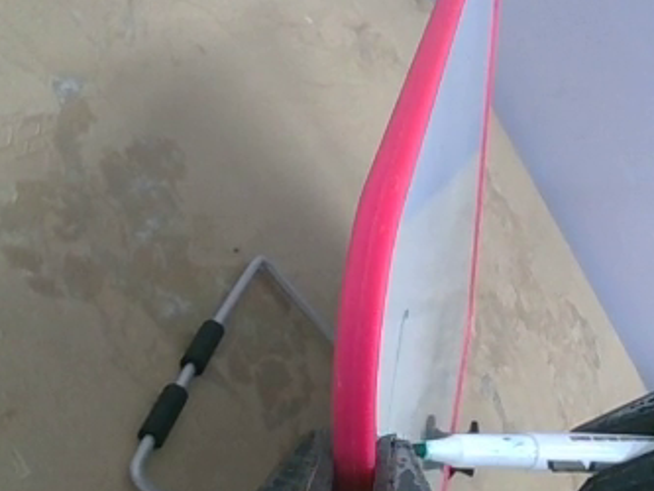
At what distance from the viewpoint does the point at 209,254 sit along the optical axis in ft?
1.31

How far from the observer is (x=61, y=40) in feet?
1.26

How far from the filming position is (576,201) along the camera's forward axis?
34.61 inches

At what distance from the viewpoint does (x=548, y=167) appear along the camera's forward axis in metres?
0.88

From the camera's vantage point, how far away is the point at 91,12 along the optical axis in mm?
410

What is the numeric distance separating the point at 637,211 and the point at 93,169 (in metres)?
0.65

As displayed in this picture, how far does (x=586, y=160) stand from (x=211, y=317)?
1.936ft

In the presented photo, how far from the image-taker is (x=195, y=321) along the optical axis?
373 mm

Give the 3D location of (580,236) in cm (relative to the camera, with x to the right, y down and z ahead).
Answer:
(27.3, -0.9, 89.0)

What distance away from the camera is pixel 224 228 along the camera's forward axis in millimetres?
417

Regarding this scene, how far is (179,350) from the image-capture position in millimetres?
357

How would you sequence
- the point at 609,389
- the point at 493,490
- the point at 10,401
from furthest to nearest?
the point at 609,389 → the point at 493,490 → the point at 10,401

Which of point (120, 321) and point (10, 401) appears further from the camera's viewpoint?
point (120, 321)

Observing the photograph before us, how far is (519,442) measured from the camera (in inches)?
7.86

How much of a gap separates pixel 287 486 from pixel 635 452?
0.13 meters

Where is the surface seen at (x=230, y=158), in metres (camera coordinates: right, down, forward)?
(-0.048, -0.044, 0.448)

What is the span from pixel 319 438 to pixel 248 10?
0.44 metres

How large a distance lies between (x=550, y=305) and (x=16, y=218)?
0.54 meters

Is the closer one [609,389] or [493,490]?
[493,490]

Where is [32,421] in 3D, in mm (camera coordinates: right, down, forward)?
(-98, 59, 287)

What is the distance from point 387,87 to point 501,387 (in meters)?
0.25

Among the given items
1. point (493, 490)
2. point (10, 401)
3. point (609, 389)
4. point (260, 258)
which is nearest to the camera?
point (10, 401)

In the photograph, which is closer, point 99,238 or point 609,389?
point 99,238
